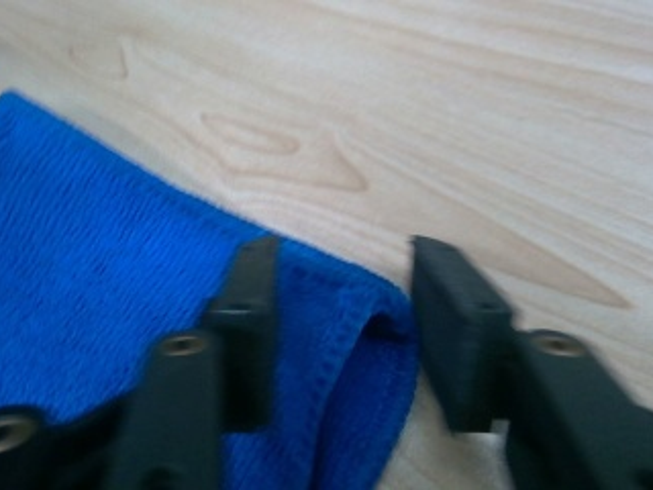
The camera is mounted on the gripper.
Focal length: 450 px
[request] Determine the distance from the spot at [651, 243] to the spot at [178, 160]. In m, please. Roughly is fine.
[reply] 0.14 metres.
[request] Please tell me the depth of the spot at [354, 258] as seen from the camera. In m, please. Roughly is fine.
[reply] 0.12 metres.
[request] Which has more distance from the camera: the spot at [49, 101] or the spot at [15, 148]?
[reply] The spot at [49, 101].
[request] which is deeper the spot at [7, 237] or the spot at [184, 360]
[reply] The spot at [7, 237].
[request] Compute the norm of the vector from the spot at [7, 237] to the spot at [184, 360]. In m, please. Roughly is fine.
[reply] 0.07 metres.
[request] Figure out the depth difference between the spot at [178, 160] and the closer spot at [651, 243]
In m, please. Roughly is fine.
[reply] 0.02 metres.
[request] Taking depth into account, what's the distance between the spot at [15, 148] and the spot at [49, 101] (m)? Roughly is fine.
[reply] 0.06 metres.
